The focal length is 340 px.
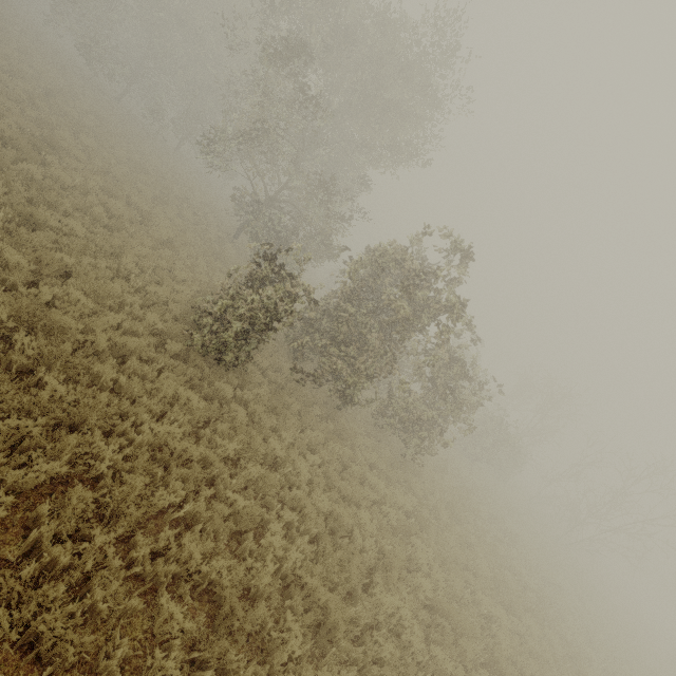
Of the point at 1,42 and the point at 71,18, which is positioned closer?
the point at 1,42

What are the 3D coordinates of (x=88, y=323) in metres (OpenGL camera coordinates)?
(-5.29, 0.30, -7.16)

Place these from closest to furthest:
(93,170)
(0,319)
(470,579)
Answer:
(0,319) → (470,579) → (93,170)

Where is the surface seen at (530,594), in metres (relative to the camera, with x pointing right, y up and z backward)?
(7.92, -10.53, -13.89)

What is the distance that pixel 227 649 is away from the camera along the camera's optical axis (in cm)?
445

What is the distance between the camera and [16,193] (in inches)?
345

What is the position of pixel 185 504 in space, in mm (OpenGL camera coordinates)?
(-2683, -2924, -5941)

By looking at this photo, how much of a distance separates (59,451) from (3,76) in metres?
19.1

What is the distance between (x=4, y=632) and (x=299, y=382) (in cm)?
850

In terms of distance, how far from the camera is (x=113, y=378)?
22.0 feet

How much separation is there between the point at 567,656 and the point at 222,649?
15095 mm

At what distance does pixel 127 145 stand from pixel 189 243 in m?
10.6

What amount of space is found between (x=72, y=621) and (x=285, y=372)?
918 cm

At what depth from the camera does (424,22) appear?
16906 mm

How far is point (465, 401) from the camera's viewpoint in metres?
14.4

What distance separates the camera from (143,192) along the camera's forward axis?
16594 mm

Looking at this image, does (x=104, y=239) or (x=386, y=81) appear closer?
(x=104, y=239)

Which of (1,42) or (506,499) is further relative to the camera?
(506,499)

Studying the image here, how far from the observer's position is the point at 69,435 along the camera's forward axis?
507 cm

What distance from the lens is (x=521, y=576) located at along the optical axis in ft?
46.9

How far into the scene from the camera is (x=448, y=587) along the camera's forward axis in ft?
31.3

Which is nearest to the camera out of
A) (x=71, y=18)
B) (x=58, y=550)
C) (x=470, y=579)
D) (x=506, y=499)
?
(x=58, y=550)
